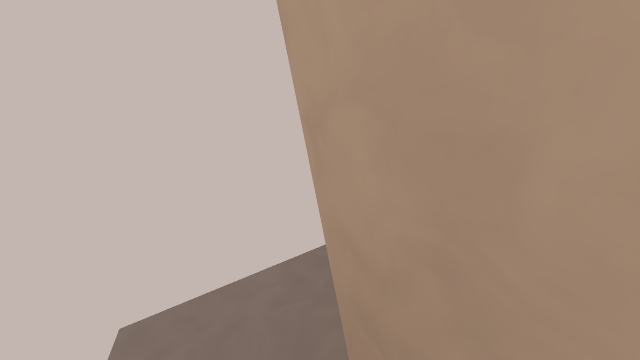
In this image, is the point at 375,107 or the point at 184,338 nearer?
the point at 375,107

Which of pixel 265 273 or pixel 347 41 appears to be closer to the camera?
pixel 347 41

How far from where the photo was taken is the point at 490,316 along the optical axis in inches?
22.83

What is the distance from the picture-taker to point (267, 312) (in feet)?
7.13

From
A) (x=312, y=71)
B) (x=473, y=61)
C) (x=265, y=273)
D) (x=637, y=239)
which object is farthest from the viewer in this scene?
(x=265, y=273)

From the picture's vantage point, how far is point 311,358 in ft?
5.48

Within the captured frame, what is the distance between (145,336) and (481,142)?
2754 mm

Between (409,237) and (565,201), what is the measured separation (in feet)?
1.28

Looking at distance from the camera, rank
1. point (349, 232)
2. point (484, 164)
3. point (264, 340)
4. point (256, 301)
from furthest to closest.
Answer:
point (256, 301), point (264, 340), point (349, 232), point (484, 164)

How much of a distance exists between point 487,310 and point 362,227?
0.46 m

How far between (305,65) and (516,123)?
2.606 ft

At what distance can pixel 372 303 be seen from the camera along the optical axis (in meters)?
1.07

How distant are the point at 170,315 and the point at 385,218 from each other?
2443 mm

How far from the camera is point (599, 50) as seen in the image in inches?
13.03

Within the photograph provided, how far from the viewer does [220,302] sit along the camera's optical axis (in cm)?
242.9

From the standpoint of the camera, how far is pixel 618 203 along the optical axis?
0.35m

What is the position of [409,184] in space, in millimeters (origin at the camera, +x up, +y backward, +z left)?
(-12, -696, -234)

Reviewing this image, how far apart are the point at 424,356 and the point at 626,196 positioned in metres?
0.73

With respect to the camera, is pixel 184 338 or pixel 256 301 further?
pixel 256 301

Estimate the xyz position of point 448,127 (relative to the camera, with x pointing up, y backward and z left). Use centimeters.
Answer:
(10.8, -54.9, -26.5)

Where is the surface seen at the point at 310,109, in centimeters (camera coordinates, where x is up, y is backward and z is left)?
(29.1, -110.2, 3.9)

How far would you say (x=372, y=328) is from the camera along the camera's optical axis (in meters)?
1.13

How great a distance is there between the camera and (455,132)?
21.16 inches
